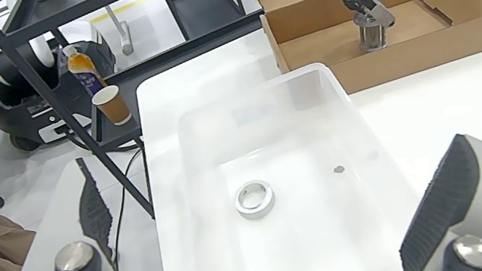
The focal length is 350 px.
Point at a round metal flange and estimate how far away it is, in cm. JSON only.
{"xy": [255, 199], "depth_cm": 42.6}
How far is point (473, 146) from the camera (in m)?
0.09
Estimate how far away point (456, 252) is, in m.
0.07
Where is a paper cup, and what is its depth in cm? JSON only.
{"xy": [109, 100], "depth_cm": 104.1}
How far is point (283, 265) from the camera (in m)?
0.36
